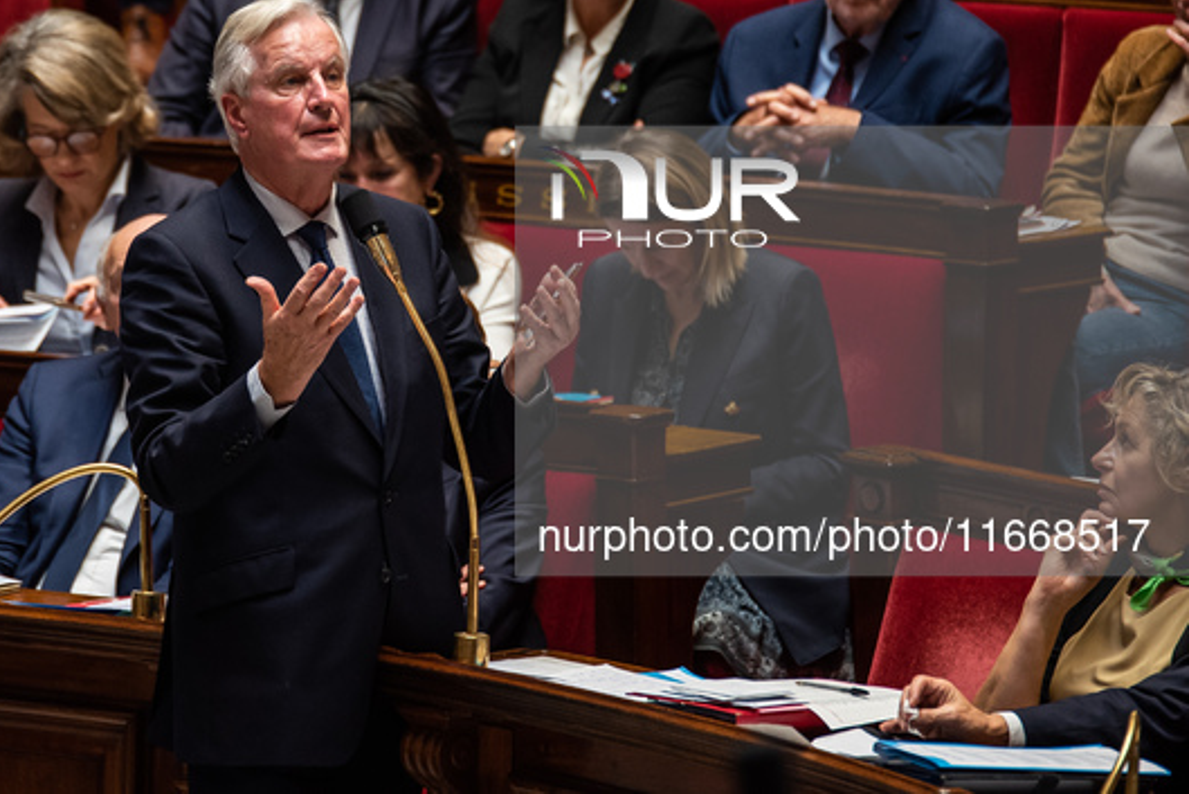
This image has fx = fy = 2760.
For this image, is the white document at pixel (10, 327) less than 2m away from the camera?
no
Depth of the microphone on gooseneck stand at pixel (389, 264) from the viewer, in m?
3.19m
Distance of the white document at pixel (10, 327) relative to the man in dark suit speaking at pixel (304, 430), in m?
1.66m
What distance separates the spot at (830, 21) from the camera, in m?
4.86m
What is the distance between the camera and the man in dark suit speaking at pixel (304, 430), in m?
3.16m
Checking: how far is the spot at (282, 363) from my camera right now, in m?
3.03m
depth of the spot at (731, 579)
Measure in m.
3.91m
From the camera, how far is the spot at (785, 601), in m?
3.88m
